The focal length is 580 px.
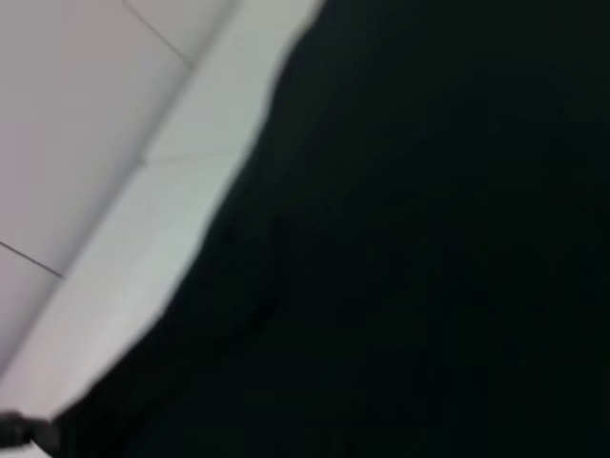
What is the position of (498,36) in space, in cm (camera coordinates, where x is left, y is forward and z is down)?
(-15.1, 46.8, -15.6)

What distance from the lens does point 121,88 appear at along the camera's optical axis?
88.0 cm

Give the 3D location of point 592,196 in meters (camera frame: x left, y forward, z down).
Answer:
(-0.157, 0.325, -0.019)

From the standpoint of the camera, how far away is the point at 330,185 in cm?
49.6

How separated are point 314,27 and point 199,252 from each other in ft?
1.095

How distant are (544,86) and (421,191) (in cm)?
10.9

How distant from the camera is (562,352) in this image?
0.933ft

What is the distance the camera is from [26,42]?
785 mm

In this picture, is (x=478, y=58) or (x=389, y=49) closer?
(x=478, y=58)

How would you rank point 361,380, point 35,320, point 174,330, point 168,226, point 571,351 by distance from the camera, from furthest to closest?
point 35,320, point 168,226, point 174,330, point 361,380, point 571,351

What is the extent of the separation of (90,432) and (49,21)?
0.576 metres

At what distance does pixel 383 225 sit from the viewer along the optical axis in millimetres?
423

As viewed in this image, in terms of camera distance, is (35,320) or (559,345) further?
(35,320)

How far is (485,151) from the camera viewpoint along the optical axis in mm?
400

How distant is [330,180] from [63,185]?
19.72 inches

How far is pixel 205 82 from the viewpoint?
89.0 centimetres

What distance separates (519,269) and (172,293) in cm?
34.3

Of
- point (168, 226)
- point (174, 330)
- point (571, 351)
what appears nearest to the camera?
point (571, 351)

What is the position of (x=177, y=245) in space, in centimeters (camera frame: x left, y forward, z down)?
(14.5, 63.1, 1.6)

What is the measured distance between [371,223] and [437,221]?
5.8 cm

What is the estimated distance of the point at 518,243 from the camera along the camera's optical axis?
33.8 cm

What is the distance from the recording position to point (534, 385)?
0.285 m

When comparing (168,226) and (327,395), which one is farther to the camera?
(168,226)
